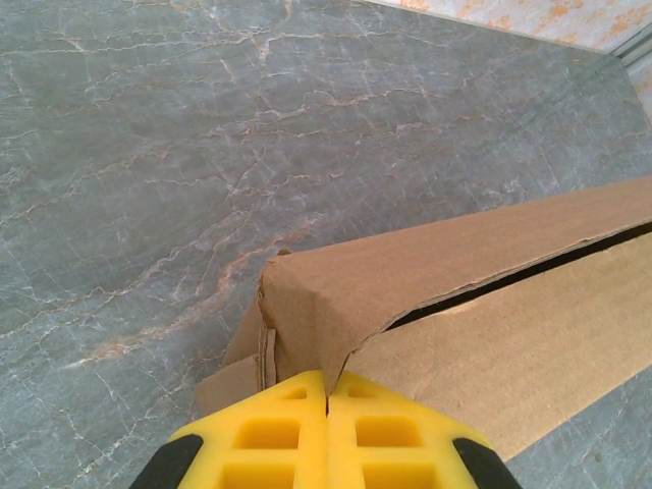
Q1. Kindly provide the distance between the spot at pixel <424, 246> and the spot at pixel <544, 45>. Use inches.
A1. 22

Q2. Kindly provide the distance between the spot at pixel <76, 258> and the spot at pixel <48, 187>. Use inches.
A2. 2

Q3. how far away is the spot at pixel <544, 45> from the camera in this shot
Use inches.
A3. 21

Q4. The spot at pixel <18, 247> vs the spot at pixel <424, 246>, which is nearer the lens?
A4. spot at pixel <424, 246>

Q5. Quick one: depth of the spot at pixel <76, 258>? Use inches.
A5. 9

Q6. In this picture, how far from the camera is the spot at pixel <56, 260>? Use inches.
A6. 9

